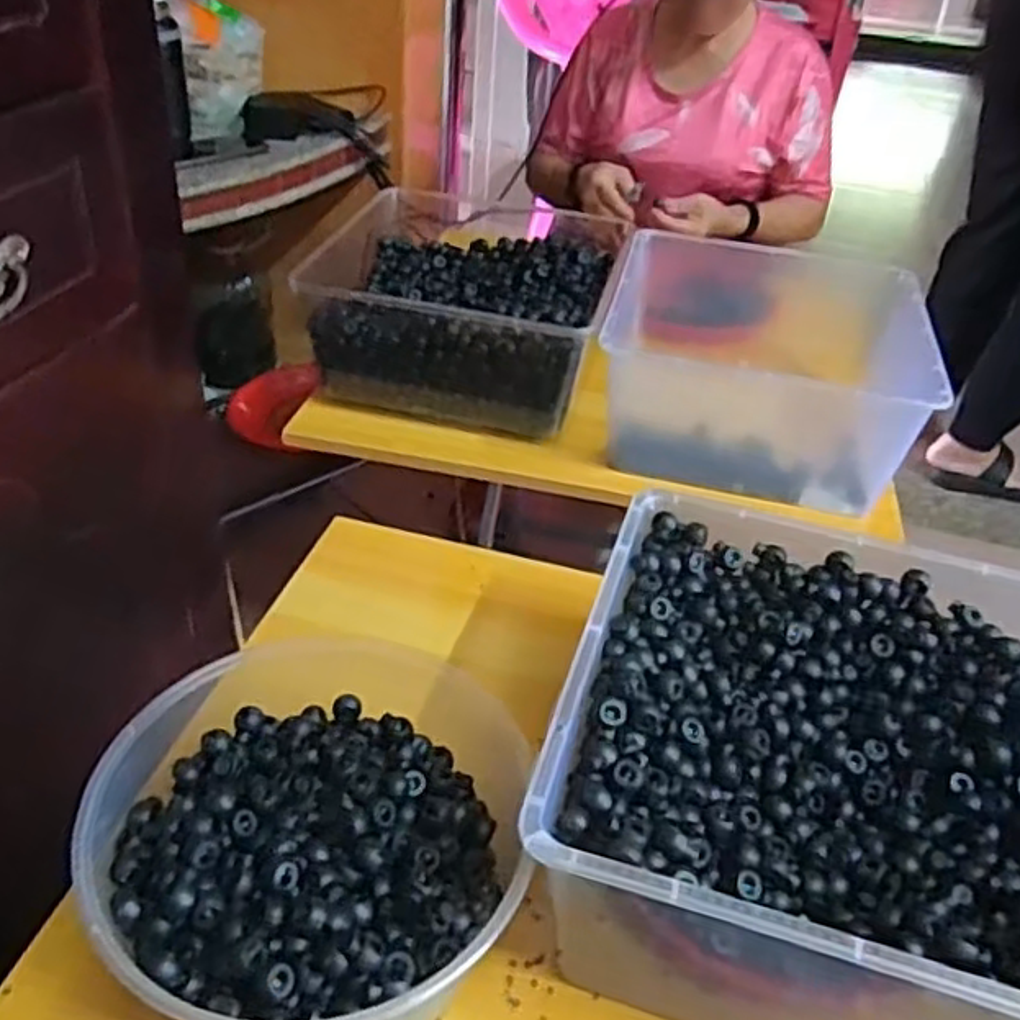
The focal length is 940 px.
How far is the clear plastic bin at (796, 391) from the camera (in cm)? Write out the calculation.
Edge pixels: (606, 378), (948, 378)
True size ≈ 34.8 cm
Size in pixels = 948 − 606 = 342 px
Distance from the camera = focal length × true size ÷ size in pixels = 940 × 34.8 ÷ 342 = 95.6 cm
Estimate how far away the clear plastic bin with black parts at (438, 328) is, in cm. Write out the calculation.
Edge pixels: (292, 273), (593, 334)
True size ≈ 33.6 cm
Size in pixels = √((593 − 292)² + (334 − 273)²) = 307 px
Distance from the camera = focal length × true size ÷ size in pixels = 940 × 33.6 ÷ 307 = 102.9 cm
